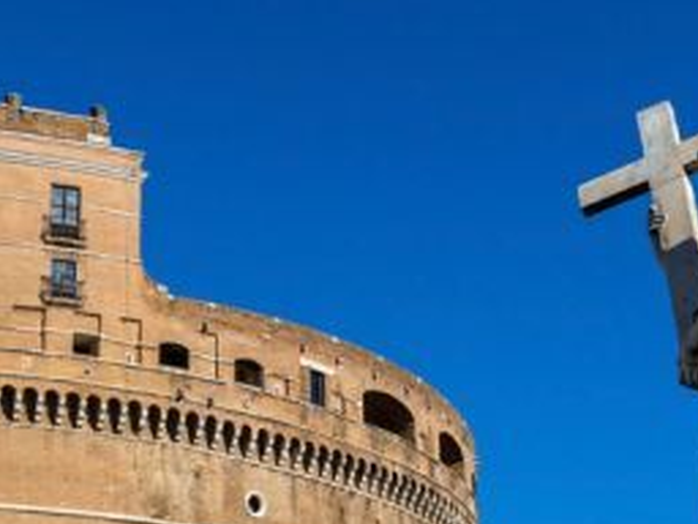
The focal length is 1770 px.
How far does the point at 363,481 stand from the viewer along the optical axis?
4800cm

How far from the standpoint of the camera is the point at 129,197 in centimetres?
4599

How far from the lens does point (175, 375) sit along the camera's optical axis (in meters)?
44.4

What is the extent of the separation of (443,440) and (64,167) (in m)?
15.0

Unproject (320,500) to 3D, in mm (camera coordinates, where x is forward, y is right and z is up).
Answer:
(46525, -739, -6246)

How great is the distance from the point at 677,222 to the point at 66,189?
39.8 metres

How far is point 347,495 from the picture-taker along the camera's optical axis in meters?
47.4

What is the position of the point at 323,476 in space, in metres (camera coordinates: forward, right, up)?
(46.79, -0.67, -5.63)

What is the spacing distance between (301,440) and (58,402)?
23.0 feet

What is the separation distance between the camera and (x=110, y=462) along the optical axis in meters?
42.9

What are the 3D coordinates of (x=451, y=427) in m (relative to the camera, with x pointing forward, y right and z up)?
(53.89, 3.03, -4.96)

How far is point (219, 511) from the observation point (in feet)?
145

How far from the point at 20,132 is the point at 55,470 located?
30.0ft

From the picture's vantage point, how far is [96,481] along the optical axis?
140 feet

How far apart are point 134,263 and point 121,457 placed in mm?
5218

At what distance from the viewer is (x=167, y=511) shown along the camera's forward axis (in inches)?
1708

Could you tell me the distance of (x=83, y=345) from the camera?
4362 centimetres

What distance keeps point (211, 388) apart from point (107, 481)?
3827 millimetres
